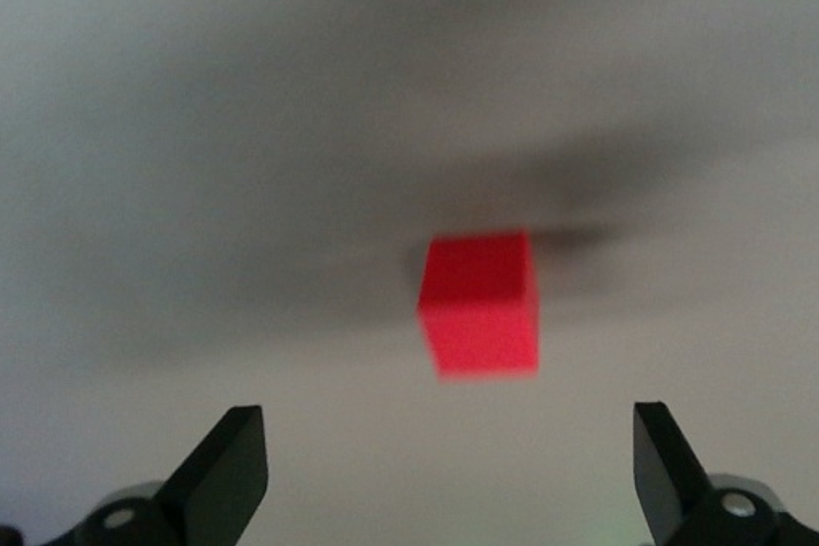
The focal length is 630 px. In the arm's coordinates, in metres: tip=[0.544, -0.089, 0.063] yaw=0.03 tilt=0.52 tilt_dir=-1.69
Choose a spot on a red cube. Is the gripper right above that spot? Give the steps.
Red cube: pixel (478, 294)
Going straight down, the gripper lands at: (476, 226)
Gap right in the image ≈ 0.004 m
Gap up in the image ≈ -0.006 m
Image right, in the arm's axes = (cos(yaw), sin(yaw)) = (cos(0.03), sin(0.03)) = (1.000, 0.030)
Image up, in the arm's axes = (-sin(yaw), cos(yaw)) = (-0.030, 1.000)
Move = gap right × image right + gap up × image up = 0.004 × (1.000, 0.030) + (-0.006) × (-0.030, 1.000) = (0.004, -0.006) m
Goal = tip + move = (0.544, -0.089) + (0.004, -0.006) = (0.548, -0.095) m
Length of the move = √(0.004² + (-0.006)²) = 0.007 m
Lined up (within 0.02 m)? 0.007 < 0.02, so yes
